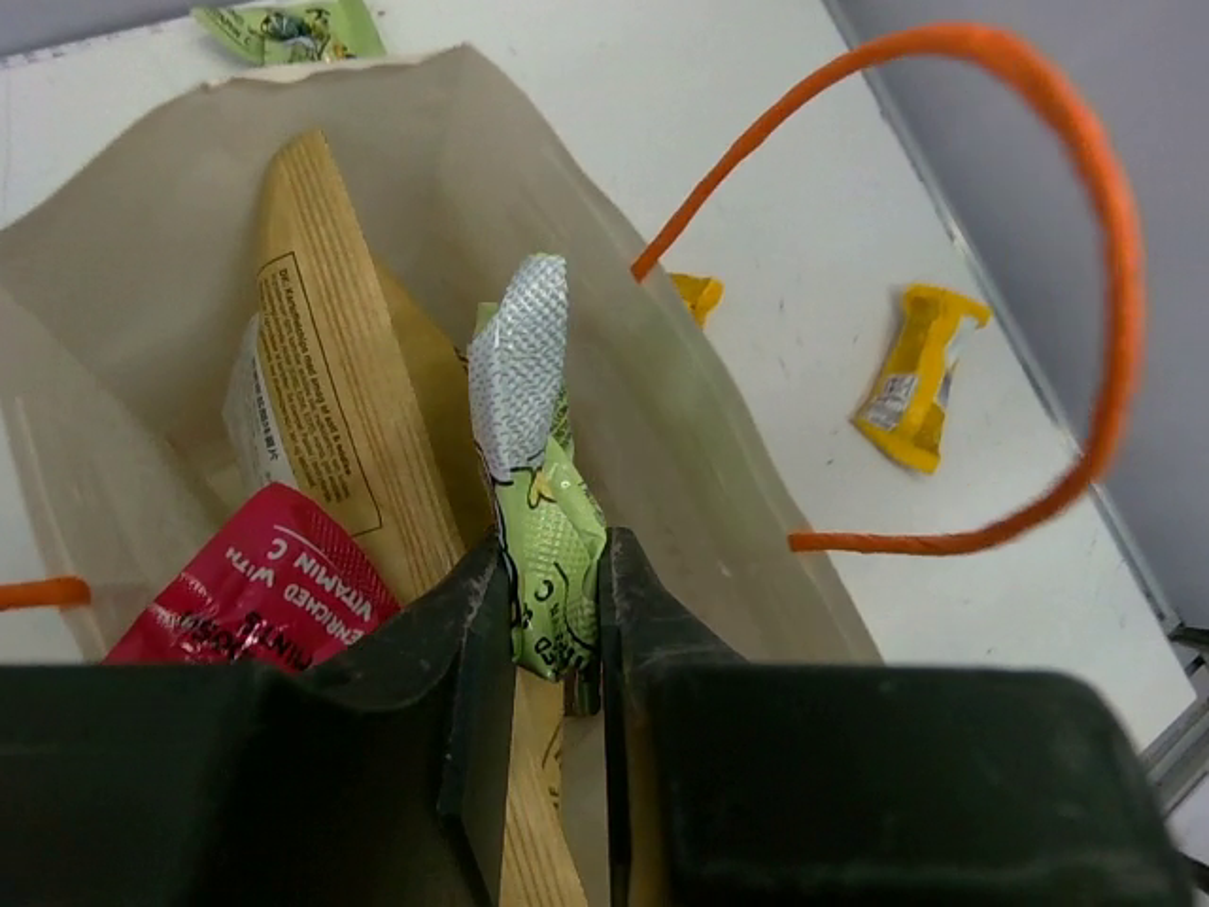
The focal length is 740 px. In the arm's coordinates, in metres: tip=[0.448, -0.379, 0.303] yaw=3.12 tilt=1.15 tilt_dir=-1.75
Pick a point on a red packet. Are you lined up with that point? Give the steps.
Red packet: pixel (255, 605)
Where the gripper would land if lowered vertically: (419, 603)
Gap right in the picture ≈ -0.058 m
Gap up in the picture ≈ -0.013 m
Picture right, in the arm's axes = (cos(yaw), sin(yaw)) = (cos(3.12), sin(3.12)) = (-1.000, 0.022)
Picture up, in the arm's axes = (-sin(yaw), cos(yaw)) = (-0.022, -1.000)
Move = gap right × picture right + gap up × picture up = -0.058 × (-1.000, 0.022) + (-0.013) × (-0.022, -1.000) = (0.058, 0.012) m
Goal = tip + move = (0.448, -0.379) + (0.058, 0.012) = (0.506, -0.367) m
Distance to move = √(0.058² + 0.012²) = 0.059 m
Lined up (within 0.02 m)? 0.059 ≥ 0.02, so no
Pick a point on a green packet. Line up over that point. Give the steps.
Green packet: pixel (539, 511)
Where the gripper would land if lowered vertically: (419, 603)
Gap right in the picture ≈ -0.011 m (measured in the arm's xy plane; from this camera angle, the point appears right of the landing spot)
Gap up in the picture ≈ 0.003 m
Picture right, in the arm's axes = (cos(yaw), sin(yaw)) = (cos(3.12), sin(3.12)) = (-1.000, 0.022)
Picture up, in the arm's axes = (-sin(yaw), cos(yaw)) = (-0.022, -1.000)
Move = gap right × picture right + gap up × picture up = -0.011 × (-1.000, 0.022) + 0.003 × (-0.022, -1.000) = (0.011, -0.003) m
Goal = tip + move = (0.448, -0.379) + (0.011, -0.003) = (0.459, -0.382) m
Distance to move = √(0.011² + (-0.003)²) = 0.011 m
Already lined up (within 0.02 m)? 0.011 < 0.02, so yes
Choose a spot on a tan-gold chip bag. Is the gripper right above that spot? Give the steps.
Tan-gold chip bag: pixel (350, 378)
Where the gripper would land if lowered vertically: (419, 603)
Gap right in the picture ≈ -0.044 m
Gap up in the picture ≈ 0.040 m
Picture right, in the arm's axes = (cos(yaw), sin(yaw)) = (cos(3.12), sin(3.12)) = (-1.000, 0.022)
Picture up, in the arm's axes = (-sin(yaw), cos(yaw)) = (-0.022, -1.000)
Move = gap right × picture right + gap up × picture up = -0.044 × (-1.000, 0.022) + 0.040 × (-0.022, -1.000) = (0.043, -0.041) m
Goal = tip + move = (0.448, -0.379) + (0.043, -0.041) = (0.491, -0.420) m
Distance to move = √(0.043² + (-0.041)²) = 0.059 m
Lined up (within 0.02 m)? 0.059 ≥ 0.02, so no
